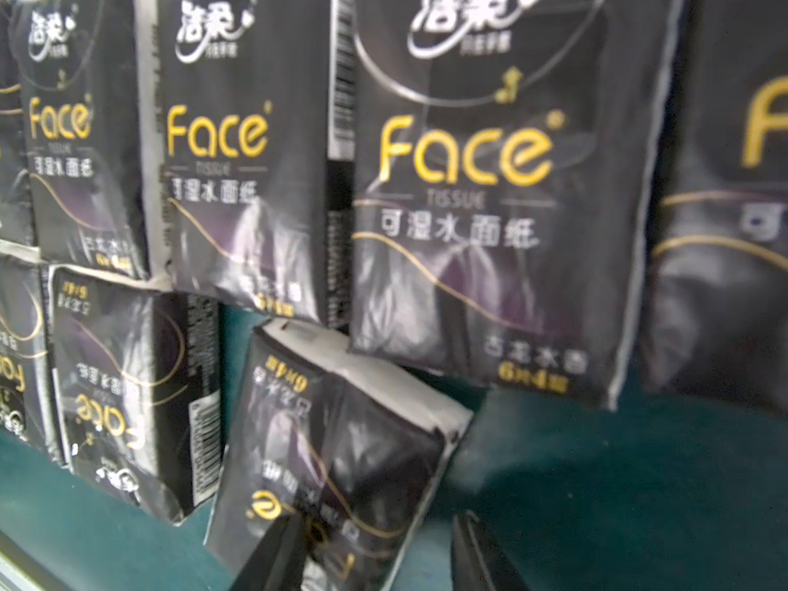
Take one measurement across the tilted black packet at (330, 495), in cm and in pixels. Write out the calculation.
Actual span ≈ 4.5 cm
Edges: (228, 448), (414, 533)
Span in the image = √((414 - 228)² + (533 - 448)²) = 205 px
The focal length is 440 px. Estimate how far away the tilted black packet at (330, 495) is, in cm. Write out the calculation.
Depth = focal length · actual span / span in the image = 440 · 4.5 / 205 = 9.7 cm
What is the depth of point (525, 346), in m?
0.07
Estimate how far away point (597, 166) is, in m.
0.06
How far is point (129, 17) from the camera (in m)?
0.09
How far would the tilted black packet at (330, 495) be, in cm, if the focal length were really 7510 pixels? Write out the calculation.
Depth = focal length · actual span / span in the image = 7510 · 4.5 / 205 = 164.9 cm
